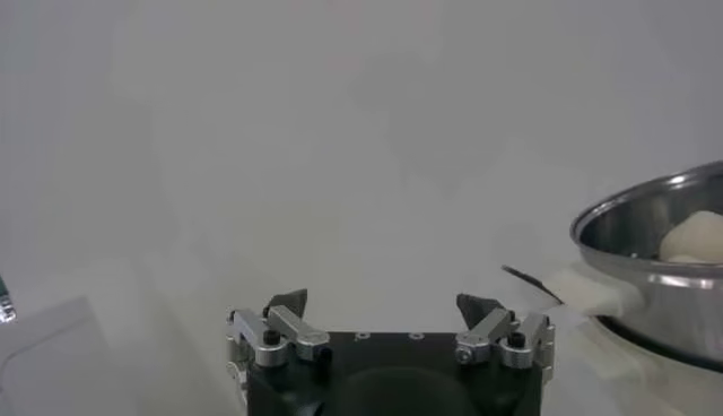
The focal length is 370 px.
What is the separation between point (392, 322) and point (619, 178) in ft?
1.55

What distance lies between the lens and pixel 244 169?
67.3cm

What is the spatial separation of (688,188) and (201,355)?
2.709ft

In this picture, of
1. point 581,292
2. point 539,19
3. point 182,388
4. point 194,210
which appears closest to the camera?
point 581,292

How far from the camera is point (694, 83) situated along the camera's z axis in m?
0.60

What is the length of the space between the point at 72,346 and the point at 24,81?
494 mm

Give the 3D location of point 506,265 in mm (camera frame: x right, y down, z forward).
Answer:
(257, 99, 664)

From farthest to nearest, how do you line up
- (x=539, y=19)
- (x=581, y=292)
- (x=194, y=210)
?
(x=194, y=210)
(x=539, y=19)
(x=581, y=292)

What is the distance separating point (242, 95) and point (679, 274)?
2.089 ft

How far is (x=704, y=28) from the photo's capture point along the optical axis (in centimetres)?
58.9

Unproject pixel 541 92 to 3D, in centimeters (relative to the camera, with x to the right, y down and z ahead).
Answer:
(29.7, -19.6, 61.6)

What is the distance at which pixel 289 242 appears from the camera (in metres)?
0.69

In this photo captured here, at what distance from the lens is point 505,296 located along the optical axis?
2.210 ft

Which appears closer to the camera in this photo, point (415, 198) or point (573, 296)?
point (573, 296)

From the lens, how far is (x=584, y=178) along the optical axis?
634 millimetres

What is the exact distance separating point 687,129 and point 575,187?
0.20m

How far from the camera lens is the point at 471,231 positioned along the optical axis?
0.66 metres

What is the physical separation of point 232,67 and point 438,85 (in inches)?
14.16

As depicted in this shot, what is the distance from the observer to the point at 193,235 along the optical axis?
70.2cm

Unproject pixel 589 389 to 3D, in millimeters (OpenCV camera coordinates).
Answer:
(282, 224, 459)

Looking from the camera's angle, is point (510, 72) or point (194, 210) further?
point (194, 210)

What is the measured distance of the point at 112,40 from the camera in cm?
65.8

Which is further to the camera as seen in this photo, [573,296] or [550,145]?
[550,145]
